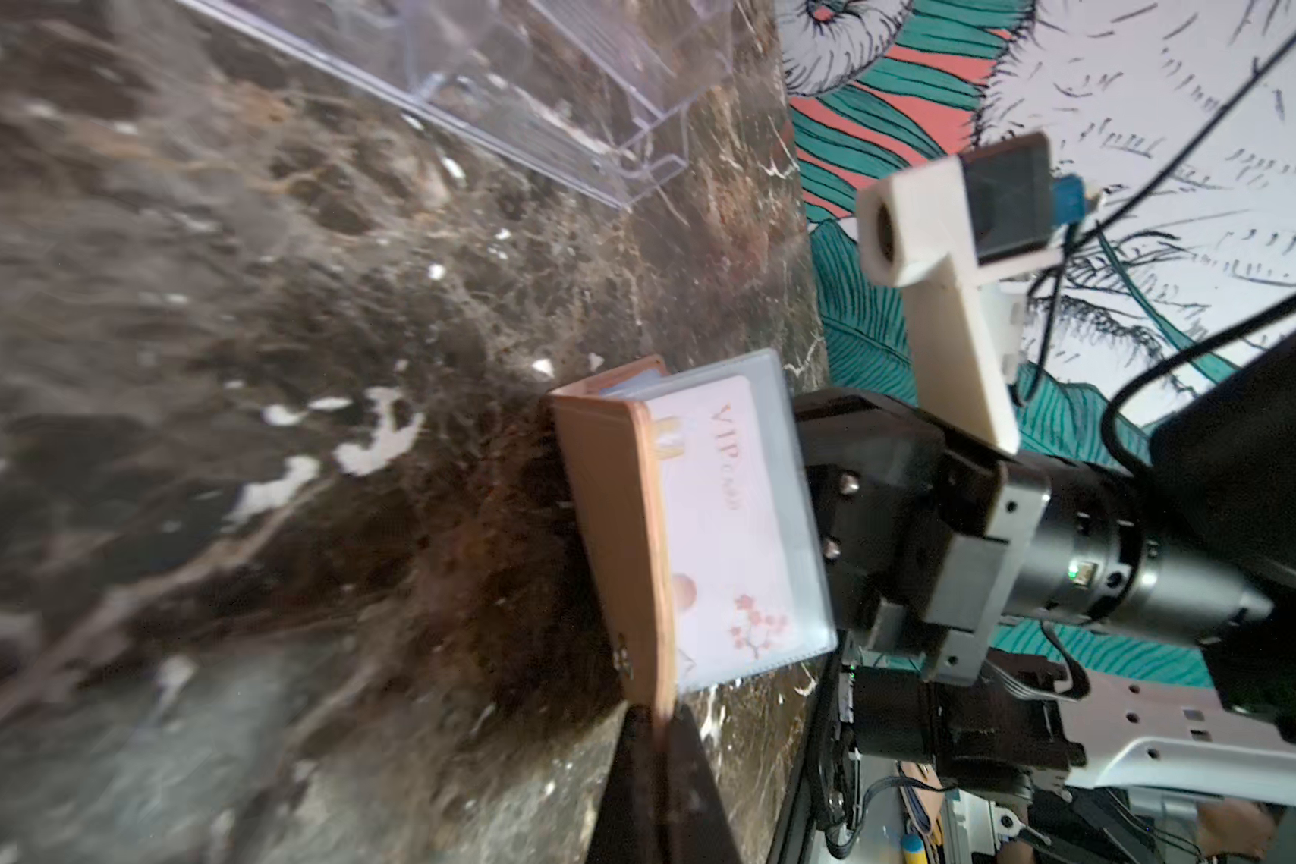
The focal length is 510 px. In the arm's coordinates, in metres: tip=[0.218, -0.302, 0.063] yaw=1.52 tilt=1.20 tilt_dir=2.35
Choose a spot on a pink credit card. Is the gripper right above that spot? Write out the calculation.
Pink credit card: at (720, 543)
Spot straight below the gripper: (461, 711)
Gap right in the image ≈ 0.030 m
Gap up in the image ≈ 0.036 m
Image right, in the arm's axes = (cos(yaw), sin(yaw)) = (cos(1.52), sin(1.52)) = (0.051, 0.999)
Image up, in the arm's axes = (-sin(yaw), cos(yaw)) = (-0.999, 0.051)
Move = gap right * image right + gap up * image up = 0.030 * (0.051, 0.999) + 0.036 * (-0.999, 0.051) = (-0.034, 0.032) m
Goal = tip + move = (0.218, -0.302) + (-0.034, 0.032) = (0.184, -0.270) m
Length of the move = sqrt((-0.034)^2 + 0.032^2) = 0.047 m
Lined up (within 0.02 m)? 0.047 >= 0.02, so no
